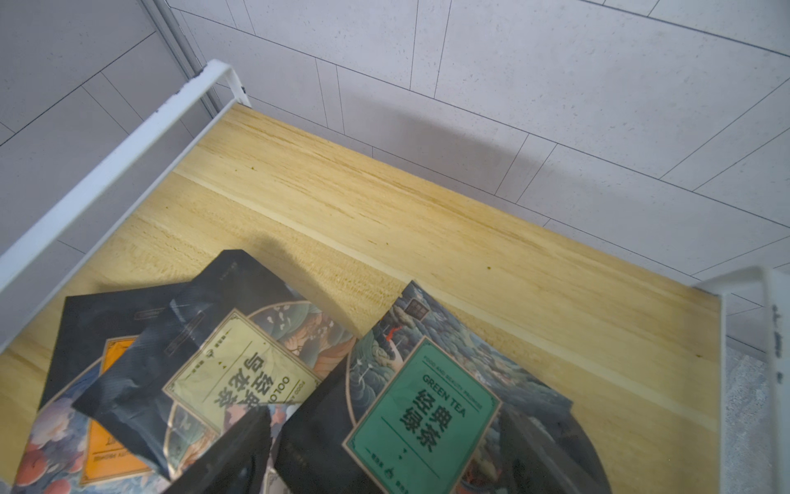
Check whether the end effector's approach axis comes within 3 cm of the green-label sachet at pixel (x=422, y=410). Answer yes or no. yes
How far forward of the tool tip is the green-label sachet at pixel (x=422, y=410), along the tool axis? Something like 7 mm.
